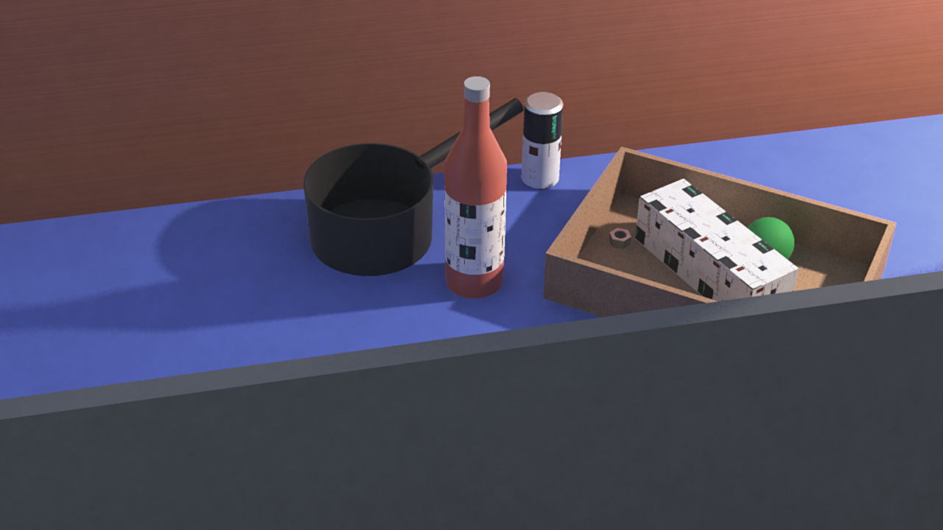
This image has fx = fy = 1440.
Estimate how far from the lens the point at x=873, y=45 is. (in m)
Looking through the camera, the point at x=873, y=45 is about 2.26 metres away.
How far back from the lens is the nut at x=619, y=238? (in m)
The distance between the lens and the nut at x=619, y=238 is 1.94 metres.
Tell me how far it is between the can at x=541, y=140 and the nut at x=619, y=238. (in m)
The direct distance between the can at x=541, y=140 and the nut at x=619, y=238 works out to 0.17 metres.
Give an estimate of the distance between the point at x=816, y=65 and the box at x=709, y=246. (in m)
Straight-line distance, the point at x=816, y=65 to the box at x=709, y=246: 0.59 metres.
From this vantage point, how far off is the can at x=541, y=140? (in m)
Measured from the camera, the can at x=541, y=140 is 1.97 metres away.
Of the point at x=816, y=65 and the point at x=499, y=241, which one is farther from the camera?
In this photo, of the point at x=499, y=241 and the point at x=816, y=65, the more distant one is the point at x=816, y=65.
